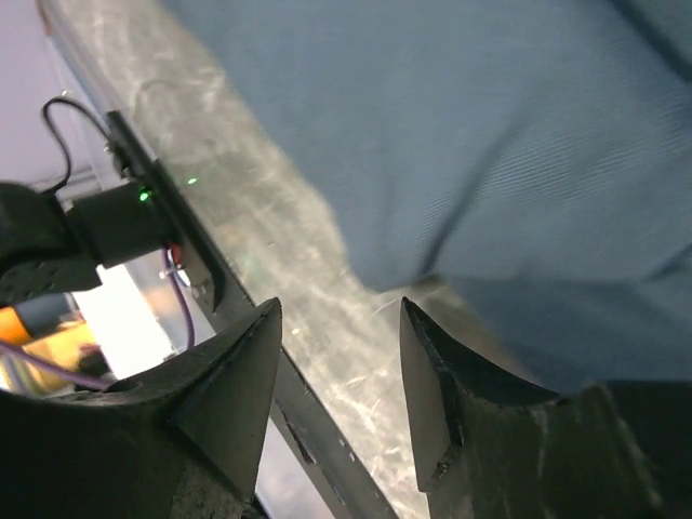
Which way is the blue-grey cloth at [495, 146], left or right of the gripper jaws? -> Right.
